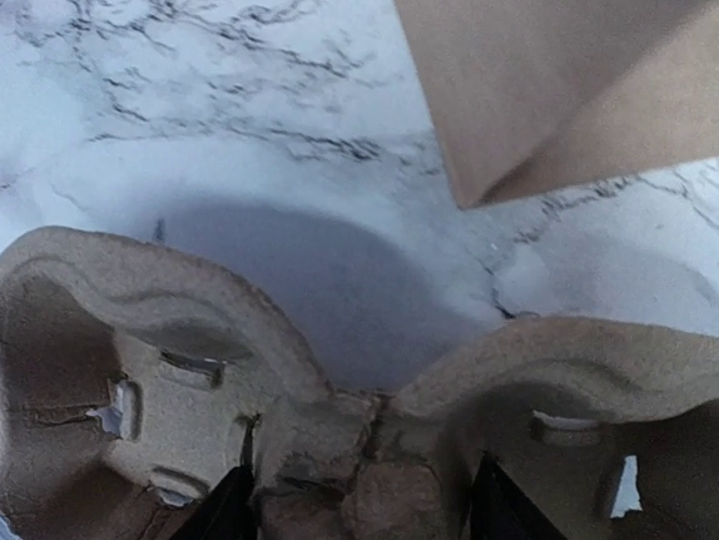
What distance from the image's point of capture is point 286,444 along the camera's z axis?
0.07 m

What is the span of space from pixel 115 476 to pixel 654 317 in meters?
0.17

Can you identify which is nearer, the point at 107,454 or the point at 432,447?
the point at 432,447

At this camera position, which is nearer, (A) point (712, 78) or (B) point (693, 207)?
(A) point (712, 78)

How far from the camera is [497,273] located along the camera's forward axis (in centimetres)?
11.2

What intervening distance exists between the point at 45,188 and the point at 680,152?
0.695 feet

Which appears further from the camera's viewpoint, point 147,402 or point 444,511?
point 147,402

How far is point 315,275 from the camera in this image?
116 millimetres

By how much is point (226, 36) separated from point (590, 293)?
13.6cm

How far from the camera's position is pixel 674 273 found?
0.11m

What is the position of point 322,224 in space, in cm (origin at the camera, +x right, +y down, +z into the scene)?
(-1.0, -1.2, 11.6)

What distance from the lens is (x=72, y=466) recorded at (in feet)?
0.33

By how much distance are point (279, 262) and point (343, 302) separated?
0.81 inches

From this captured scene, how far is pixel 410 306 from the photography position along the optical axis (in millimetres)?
113

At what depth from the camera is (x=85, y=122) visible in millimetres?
125

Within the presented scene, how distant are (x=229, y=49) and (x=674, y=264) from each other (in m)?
0.15

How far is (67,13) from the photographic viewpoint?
13.0cm

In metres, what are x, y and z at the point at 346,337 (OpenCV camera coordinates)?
(-0.004, 0.018, 0.114)

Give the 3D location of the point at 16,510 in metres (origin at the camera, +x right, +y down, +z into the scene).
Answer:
(-0.096, 0.068, 0.082)

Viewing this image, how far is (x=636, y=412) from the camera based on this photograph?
0.214 feet

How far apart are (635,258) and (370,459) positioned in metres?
0.09
